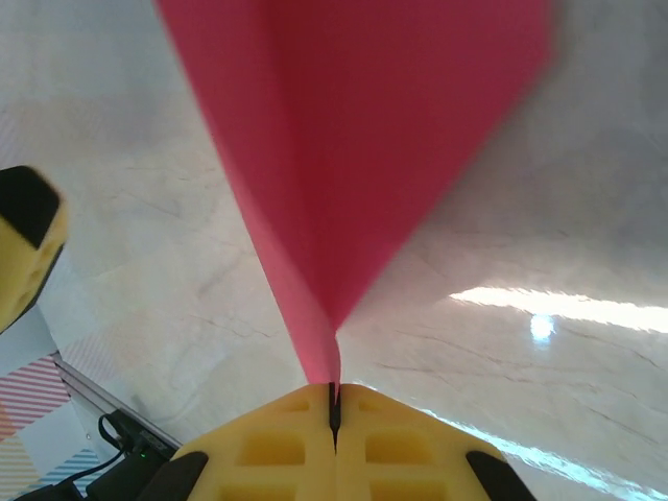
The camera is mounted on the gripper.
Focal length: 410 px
the surface at (198, 223) range from camera (centimetres)	21.7
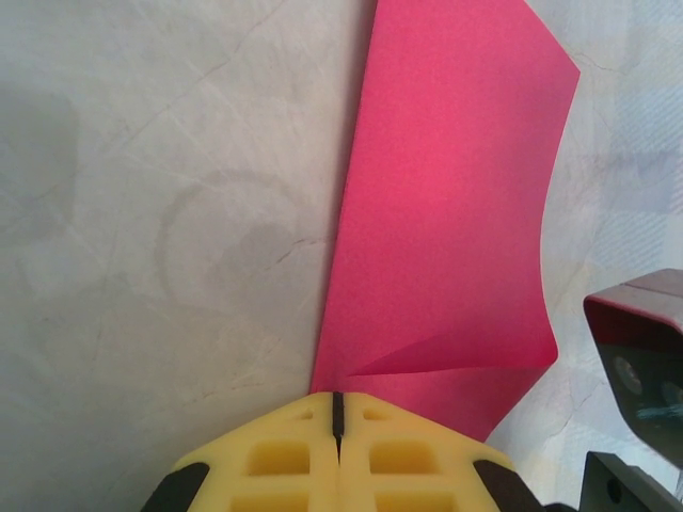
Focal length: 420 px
the surface at (154, 464) range from camera (centimetres)	7.0
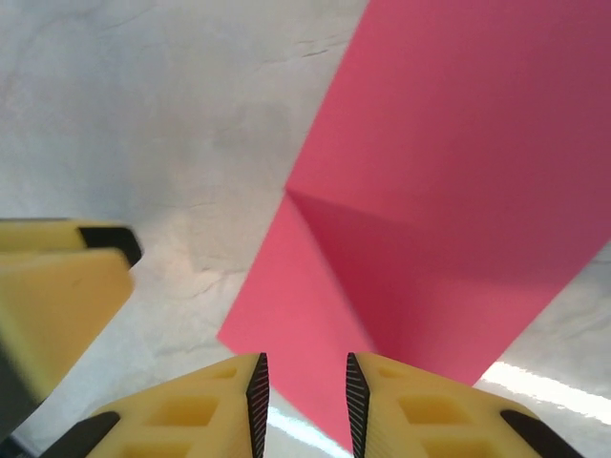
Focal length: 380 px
the surface at (78, 79) range from camera (centimetres)	20.7
